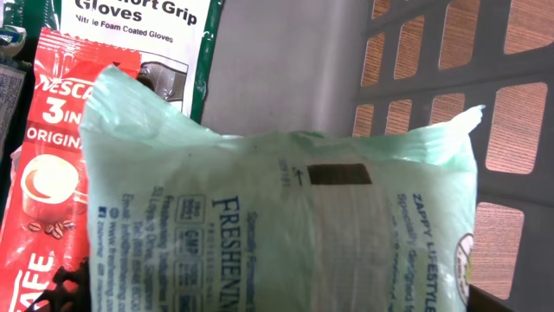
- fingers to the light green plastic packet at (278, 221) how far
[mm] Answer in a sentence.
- From the end effector fingertips to the light green plastic packet at (278, 221) it is 44 millimeters.
